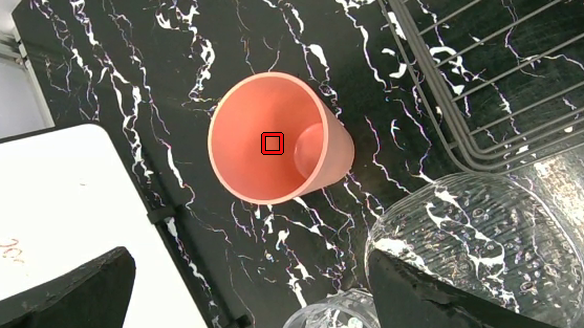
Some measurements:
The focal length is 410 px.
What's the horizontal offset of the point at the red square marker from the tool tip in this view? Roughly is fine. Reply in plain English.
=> The horizontal offset in the image from the tool tip to the point at the red square marker is 14mm right.
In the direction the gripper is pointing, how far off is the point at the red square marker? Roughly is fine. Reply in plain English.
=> Counting only the direction the gripper points, the point at the red square marker is ahead of the jaw tips by 193mm.
